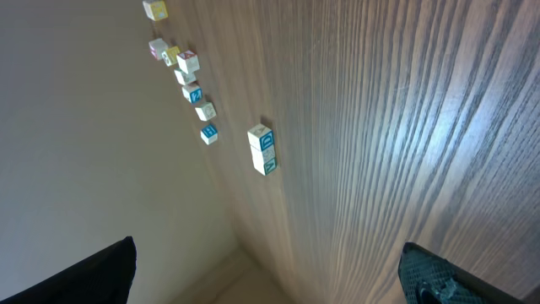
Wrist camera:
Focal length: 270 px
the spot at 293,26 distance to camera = 29.8 cm
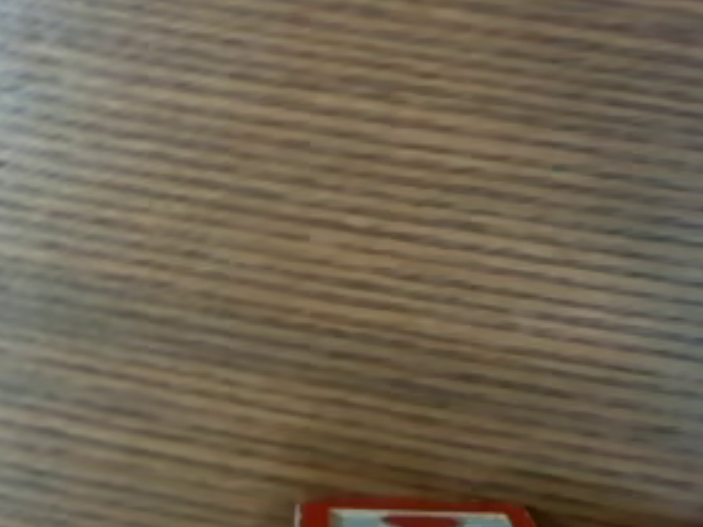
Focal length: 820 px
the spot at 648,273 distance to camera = 10.6 cm
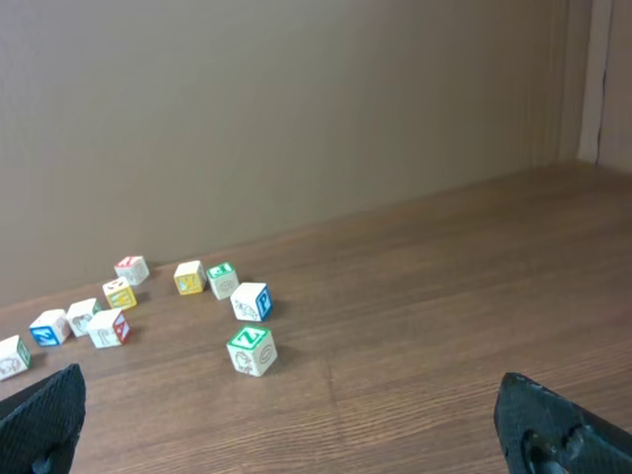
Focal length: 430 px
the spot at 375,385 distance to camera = 34.3 cm
